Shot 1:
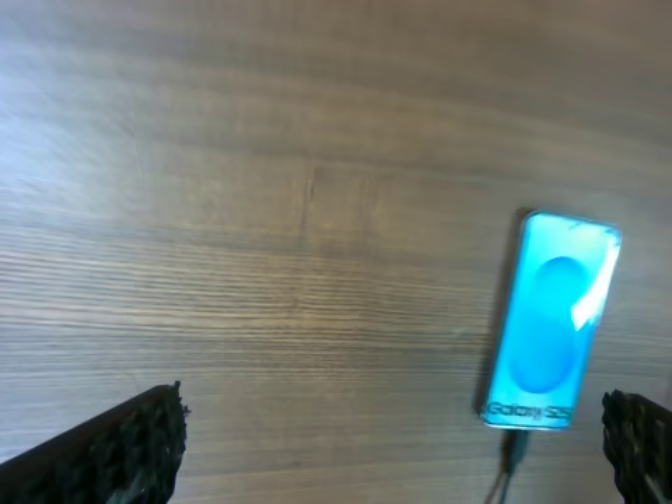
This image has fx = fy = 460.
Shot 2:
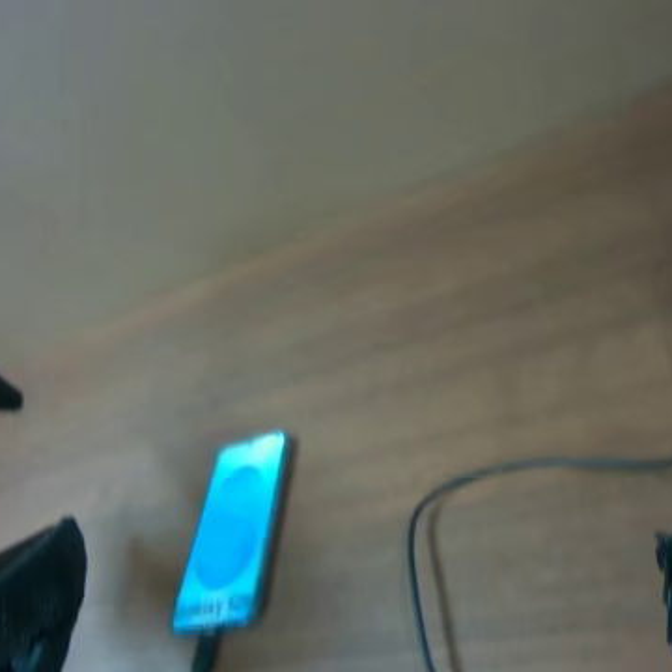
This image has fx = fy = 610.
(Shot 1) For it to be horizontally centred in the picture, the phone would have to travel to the left.
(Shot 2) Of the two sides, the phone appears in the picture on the left.
